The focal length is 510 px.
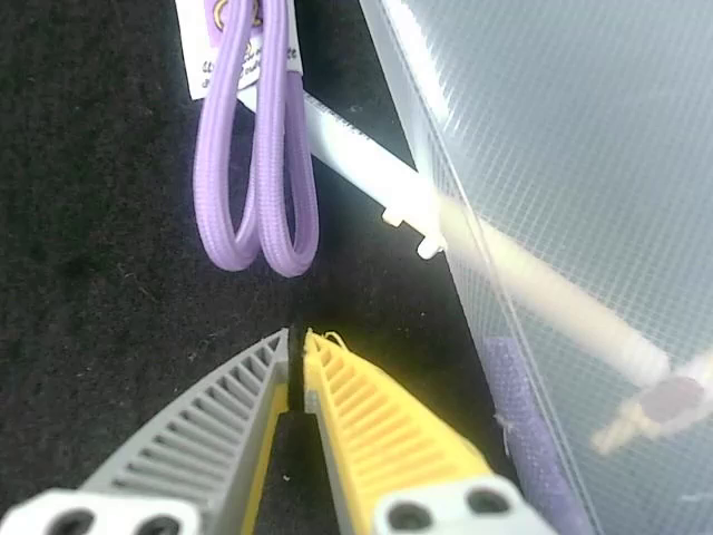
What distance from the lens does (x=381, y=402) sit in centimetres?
9.9

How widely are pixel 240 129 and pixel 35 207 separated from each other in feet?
0.205

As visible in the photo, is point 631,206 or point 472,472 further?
point 631,206

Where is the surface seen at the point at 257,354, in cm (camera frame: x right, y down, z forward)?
(-2.0, 2.2, 11.6)

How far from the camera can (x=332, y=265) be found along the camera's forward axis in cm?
14.1

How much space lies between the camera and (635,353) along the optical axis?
137mm

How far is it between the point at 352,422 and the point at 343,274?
5.4 centimetres

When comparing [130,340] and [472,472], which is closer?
[472,472]

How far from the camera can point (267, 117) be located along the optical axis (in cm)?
11.5

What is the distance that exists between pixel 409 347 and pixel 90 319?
89mm

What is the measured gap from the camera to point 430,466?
83mm

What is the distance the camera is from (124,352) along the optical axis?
14.1 centimetres

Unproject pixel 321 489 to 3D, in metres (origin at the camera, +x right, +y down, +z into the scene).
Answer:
(-0.006, 0.061, 0.135)

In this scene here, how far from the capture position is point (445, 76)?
0.475 feet

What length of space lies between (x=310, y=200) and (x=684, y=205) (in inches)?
4.05

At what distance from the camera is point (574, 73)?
0.473 ft

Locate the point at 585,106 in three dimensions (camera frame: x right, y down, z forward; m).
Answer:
(0.068, -0.043, 0.143)

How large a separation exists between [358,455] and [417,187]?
7.8cm

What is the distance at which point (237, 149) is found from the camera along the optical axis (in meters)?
0.145

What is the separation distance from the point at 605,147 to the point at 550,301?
46 mm
